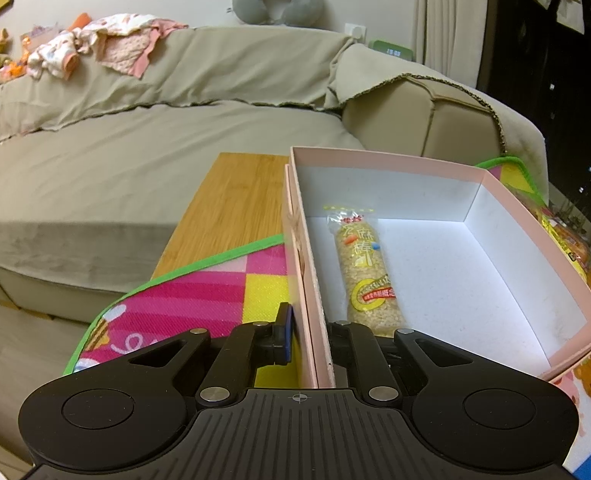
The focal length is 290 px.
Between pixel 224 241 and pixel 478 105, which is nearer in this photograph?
pixel 224 241

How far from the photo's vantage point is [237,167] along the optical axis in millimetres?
345

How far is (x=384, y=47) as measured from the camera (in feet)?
2.519

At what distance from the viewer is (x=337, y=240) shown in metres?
0.210

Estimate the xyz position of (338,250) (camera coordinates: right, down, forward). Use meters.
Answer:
(0.031, 0.007, 0.204)

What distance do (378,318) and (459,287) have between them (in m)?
0.089

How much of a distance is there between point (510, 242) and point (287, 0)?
1.070m

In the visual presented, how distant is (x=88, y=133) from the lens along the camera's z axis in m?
0.615

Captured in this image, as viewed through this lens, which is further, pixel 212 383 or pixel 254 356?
pixel 254 356

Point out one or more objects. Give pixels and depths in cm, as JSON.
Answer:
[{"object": "wrapped rice bar", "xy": [365, 273], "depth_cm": 17.6}, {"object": "beige sofa", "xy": [145, 150], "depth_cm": 51.9}, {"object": "open pink box", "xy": [527, 226], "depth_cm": 17.2}, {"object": "wooden table", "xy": [237, 203], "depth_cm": 28.2}]

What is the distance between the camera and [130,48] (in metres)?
0.677

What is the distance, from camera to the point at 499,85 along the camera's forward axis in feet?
1.928

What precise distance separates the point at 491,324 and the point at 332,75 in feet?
2.734

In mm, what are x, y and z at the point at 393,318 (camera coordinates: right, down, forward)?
(55, 44, 152)

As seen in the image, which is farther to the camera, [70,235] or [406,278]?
[70,235]

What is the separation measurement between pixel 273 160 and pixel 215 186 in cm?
9.7

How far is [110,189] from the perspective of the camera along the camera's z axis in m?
0.430

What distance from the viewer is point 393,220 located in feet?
0.796
